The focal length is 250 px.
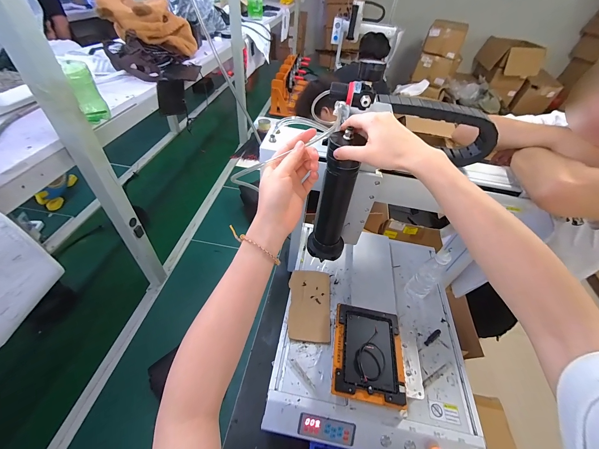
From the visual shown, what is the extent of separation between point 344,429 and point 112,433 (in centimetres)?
56.0

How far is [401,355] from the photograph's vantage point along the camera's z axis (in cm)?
58.5

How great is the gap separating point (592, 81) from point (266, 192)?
2.622 feet

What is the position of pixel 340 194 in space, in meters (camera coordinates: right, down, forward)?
(0.073, -0.054, 0.453)

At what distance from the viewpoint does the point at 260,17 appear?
1.780 m

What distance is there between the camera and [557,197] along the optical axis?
0.489 meters

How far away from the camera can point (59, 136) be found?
0.490 meters

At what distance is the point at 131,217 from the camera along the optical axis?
0.666 m

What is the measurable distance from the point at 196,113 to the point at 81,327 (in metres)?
1.702

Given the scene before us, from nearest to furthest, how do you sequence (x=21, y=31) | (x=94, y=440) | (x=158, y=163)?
(x=21, y=31) < (x=94, y=440) < (x=158, y=163)

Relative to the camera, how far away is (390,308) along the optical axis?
27.43 inches

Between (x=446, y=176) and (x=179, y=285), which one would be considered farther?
(x=179, y=285)

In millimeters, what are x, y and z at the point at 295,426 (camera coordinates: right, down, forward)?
(-9, 428, 535)

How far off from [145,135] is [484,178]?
1.695 meters

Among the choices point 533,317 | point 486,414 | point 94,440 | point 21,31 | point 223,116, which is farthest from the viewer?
point 223,116

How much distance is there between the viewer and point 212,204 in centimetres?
122.4

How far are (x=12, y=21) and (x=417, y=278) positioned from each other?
0.913 metres

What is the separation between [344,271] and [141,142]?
1421 mm

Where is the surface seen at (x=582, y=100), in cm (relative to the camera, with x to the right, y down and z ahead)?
(67.2, -29.5, 59.9)

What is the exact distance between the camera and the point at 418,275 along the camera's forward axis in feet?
2.252

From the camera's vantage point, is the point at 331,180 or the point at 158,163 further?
the point at 158,163

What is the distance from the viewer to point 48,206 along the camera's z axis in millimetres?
1098
